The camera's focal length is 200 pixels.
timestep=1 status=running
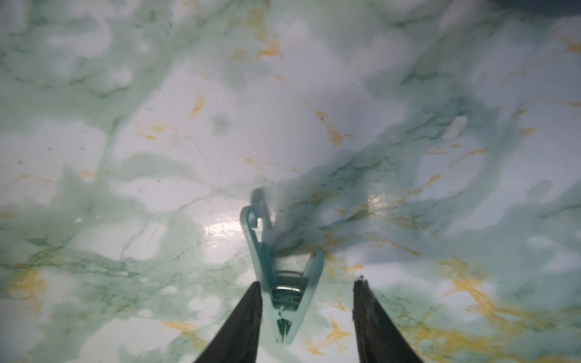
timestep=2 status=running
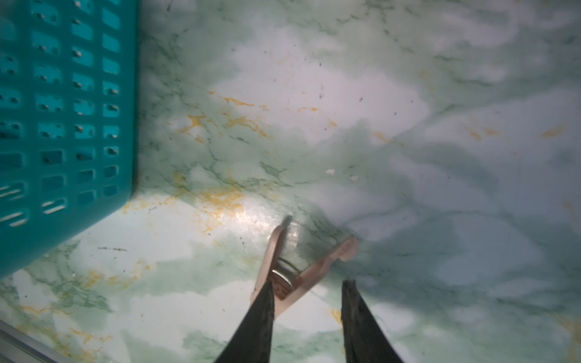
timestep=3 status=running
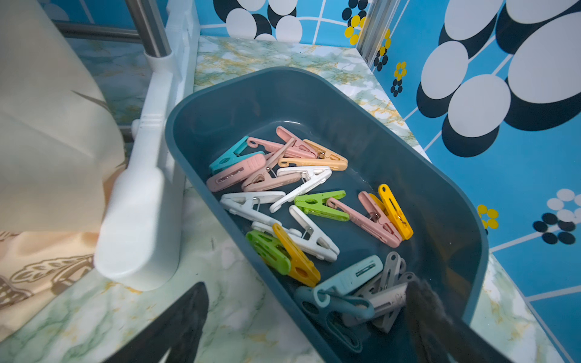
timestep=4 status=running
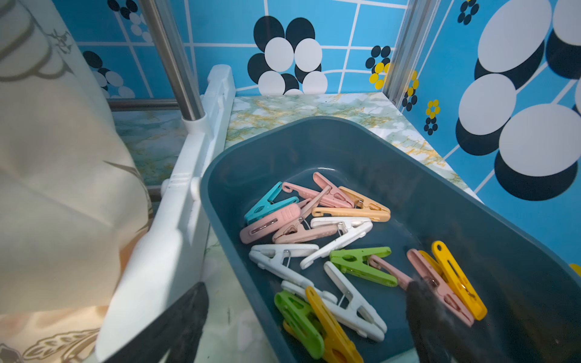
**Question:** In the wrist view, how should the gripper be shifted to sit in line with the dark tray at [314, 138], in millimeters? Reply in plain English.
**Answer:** 13 mm right and 20 mm up should do it.

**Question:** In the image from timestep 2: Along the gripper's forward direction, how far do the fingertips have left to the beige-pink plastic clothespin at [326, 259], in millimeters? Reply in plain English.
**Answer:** Approx. 20 mm.

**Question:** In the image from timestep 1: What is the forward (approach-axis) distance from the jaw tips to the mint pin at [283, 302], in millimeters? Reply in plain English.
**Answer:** The mint pin at [283, 302] is 8 mm ahead.

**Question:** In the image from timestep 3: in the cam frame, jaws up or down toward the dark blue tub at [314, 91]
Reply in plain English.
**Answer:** Up from the camera's view.

